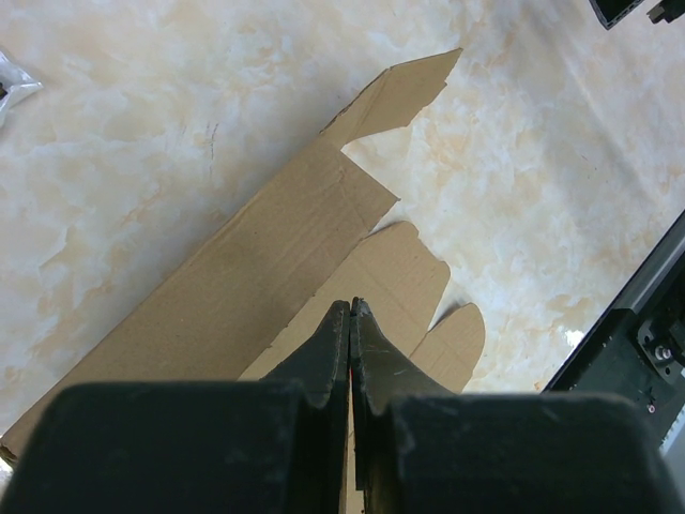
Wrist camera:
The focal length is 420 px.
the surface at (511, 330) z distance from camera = 34 centimetres
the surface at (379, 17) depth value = 32 centimetres
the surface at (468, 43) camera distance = 34 centimetres
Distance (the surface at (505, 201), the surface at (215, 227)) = 23 centimetres
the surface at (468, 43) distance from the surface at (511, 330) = 24 centimetres
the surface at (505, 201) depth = 35 centimetres
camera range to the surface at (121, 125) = 25 centimetres
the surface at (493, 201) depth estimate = 34 centimetres
